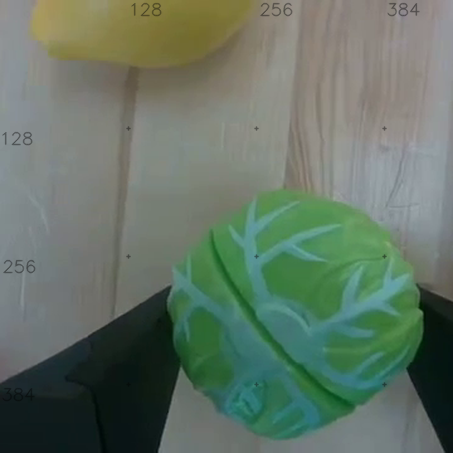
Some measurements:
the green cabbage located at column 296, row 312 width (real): 1.9 inches
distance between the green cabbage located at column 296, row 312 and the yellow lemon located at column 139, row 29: 2.7 inches
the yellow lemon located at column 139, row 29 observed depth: 3.5 inches
